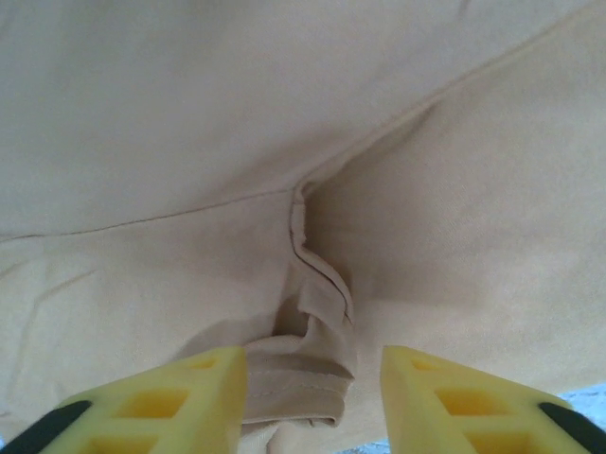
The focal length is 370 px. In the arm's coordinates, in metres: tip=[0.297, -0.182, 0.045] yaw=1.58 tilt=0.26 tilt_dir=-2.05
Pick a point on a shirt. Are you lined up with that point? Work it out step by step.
Shirt: pixel (189, 142)
Going straight down, the gripper lands at: (325, 332)
Gap right in the image ≈ -0.044 m
Gap up in the image ≈ 0.051 m
Image right, in the arm's axes = (cos(yaw), sin(yaw)) = (cos(1.58), sin(1.58)) = (-0.009, 1.000)
Image up, in the arm's axes = (-sin(yaw), cos(yaw)) = (-1.000, -0.009)
Move = gap right × image right + gap up × image up = -0.044 × (-0.009, 1.000) + 0.051 × (-1.000, -0.009) = (-0.051, -0.044) m
Goal = tip + move = (0.297, -0.182) + (-0.051, -0.044) = (0.246, -0.226) m
Distance to move = √((-0.051)² + (-0.044)²) = 0.067 m
Lined up (within 0.02 m)? 0.067 ≥ 0.02, so no
